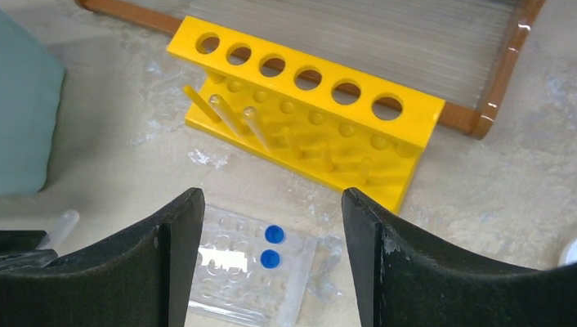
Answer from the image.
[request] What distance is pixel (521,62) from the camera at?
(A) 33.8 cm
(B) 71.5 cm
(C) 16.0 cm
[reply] (A)
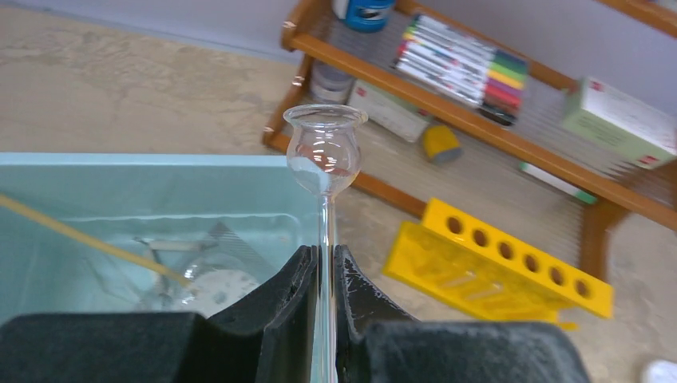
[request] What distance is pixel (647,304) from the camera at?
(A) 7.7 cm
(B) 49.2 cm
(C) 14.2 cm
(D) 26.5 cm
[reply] (B)
